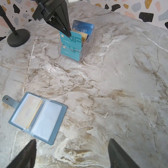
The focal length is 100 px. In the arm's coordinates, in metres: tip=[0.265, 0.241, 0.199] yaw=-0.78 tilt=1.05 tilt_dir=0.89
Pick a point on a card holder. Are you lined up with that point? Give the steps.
Card holder: pixel (37, 117)
Where the gripper would land, going straight down: (84, 151)
Offset right in the image ~ -0.128 m
Offset up in the image ~ 0.081 m
Image right, in the arm's axes = (cos(yaw), sin(yaw)) = (cos(-0.78), sin(-0.78)) = (0.711, -0.703)
Image up, in the arm's axes = (-sin(yaw), cos(yaw)) = (0.703, 0.711)
Move = offset right * image right + offset up * image up = -0.128 * (0.711, -0.703) + 0.081 * (0.703, 0.711) = (-0.034, 0.148) m
Goal = tip + move = (0.265, 0.241) + (-0.034, 0.148) = (0.231, 0.389) m
Distance to move = sqrt((-0.034)**2 + 0.148**2) = 0.152 m
Lined up (within 0.02 m)? 0.152 >= 0.02, so no
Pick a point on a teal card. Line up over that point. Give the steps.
Teal card: pixel (75, 40)
Where the gripper would land, going straight down: (84, 151)
Offset right in the image ~ -0.001 m
Offset up in the image ~ 0.291 m
Image right, in the arm's axes = (cos(yaw), sin(yaw)) = (cos(-0.78), sin(-0.78)) = (0.711, -0.703)
Image up, in the arm's axes = (-sin(yaw), cos(yaw)) = (0.703, 0.711)
Move = offset right * image right + offset up * image up = -0.001 * (0.711, -0.703) + 0.291 * (0.703, 0.711) = (0.204, 0.208) m
Goal = tip + move = (0.265, 0.241) + (0.204, 0.208) = (0.469, 0.449) m
Distance to move = sqrt(0.204**2 + 0.208**2) = 0.291 m
Already lined up (within 0.02 m)? 0.291 >= 0.02, so no
